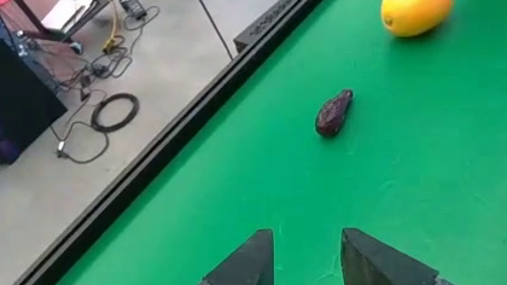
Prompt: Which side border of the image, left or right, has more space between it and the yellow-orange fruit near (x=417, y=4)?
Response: left

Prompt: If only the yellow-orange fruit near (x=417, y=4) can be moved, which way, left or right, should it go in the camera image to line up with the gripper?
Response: left

